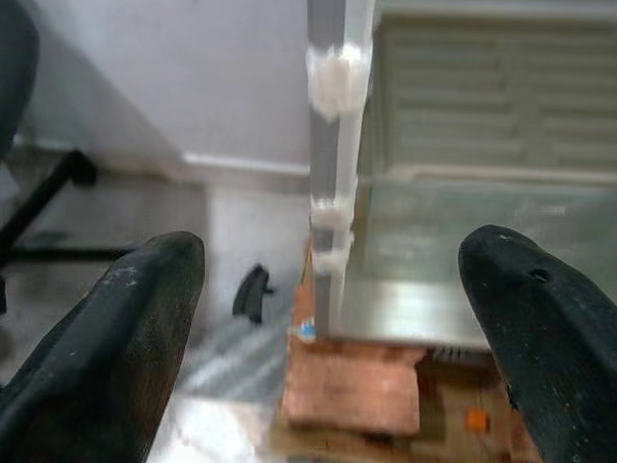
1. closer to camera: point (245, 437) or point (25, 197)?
Point (245, 437).
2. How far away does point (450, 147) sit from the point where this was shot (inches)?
About 15.7 inches.
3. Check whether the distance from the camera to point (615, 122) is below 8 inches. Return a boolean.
False
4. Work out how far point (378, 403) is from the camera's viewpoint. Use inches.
About 23.7 inches.
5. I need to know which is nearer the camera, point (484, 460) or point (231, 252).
Point (484, 460).
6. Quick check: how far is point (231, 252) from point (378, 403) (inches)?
About 17.0 inches.
